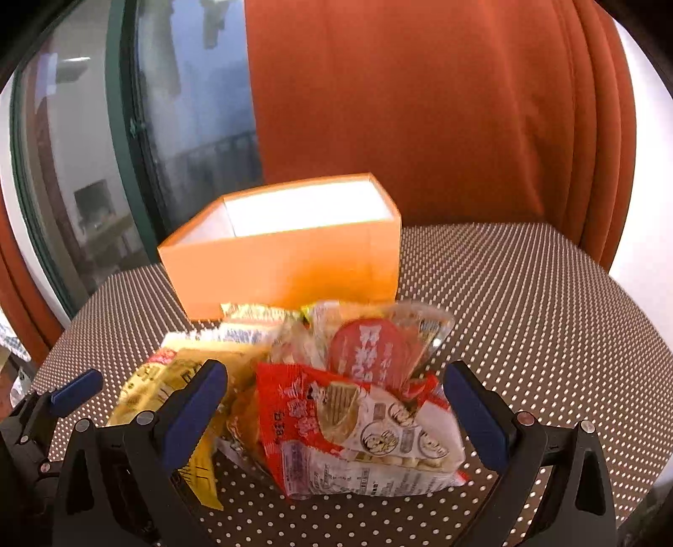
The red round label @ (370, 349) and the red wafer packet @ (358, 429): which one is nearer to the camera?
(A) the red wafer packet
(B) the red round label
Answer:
A
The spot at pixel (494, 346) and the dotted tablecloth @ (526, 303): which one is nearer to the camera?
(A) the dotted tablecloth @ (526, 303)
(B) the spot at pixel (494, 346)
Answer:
B
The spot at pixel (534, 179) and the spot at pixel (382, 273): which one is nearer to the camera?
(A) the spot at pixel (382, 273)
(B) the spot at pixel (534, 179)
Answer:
A
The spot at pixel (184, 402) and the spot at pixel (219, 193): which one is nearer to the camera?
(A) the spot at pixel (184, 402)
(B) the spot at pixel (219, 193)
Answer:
A
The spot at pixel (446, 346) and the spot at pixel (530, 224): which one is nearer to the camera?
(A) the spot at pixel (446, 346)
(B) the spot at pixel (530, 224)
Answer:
A
